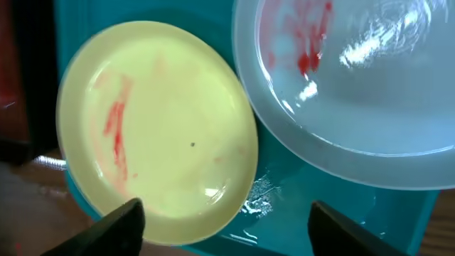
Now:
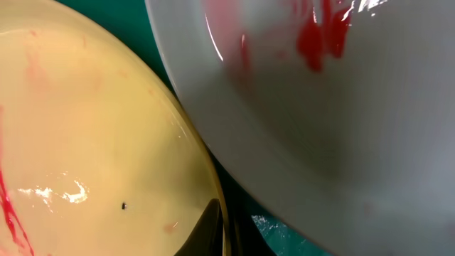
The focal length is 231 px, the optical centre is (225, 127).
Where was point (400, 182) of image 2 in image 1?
[352, 123]
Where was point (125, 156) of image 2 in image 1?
[207, 89]
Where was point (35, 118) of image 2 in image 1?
[159, 59]
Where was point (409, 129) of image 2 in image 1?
[361, 96]
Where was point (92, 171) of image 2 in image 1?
[184, 95]
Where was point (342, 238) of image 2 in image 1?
[317, 145]
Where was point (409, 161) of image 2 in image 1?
[358, 113]
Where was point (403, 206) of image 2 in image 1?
[351, 136]
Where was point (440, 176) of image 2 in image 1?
[370, 122]
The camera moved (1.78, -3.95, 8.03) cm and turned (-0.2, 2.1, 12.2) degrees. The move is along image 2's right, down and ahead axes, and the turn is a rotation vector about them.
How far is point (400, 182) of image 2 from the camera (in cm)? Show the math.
Match in image 1: (352, 123)
Lens distortion: small
Corrected for the turn = (352, 123) rotated by (0.2, -2.1, -12.2) degrees = (338, 97)
Disparity in y = 97 - 182 = -85 px
Pixels from centre = 97 - 127 = -30 px
Depth = (focal length * move down - pixels from centre * move ahead) / disparity = (231 * (-3.95) - (-30) * 8.03) / (-85) = (-912.45 - (-240.9)) / (-85) = -671.55 / (-85) = 7.9 cm
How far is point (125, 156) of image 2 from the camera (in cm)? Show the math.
Match in image 1: (207, 89)
Lens distortion: small
Corrected for the turn = (207, 89) rotated by (0.2, -2.1, -12.2) degrees = (191, 94)
Disparity in x = 191 - 125 = 66 px
Pixels from centre = 191 - 225 = -34 px
Depth = (focal length * move right - pixels from centre * move ahead) / disparity = (231 * 1.78 - (-34) * 8.03) / 66 = (411.18 - (-273.02)) / 66 = 684.2 / 66 = 10.4 cm
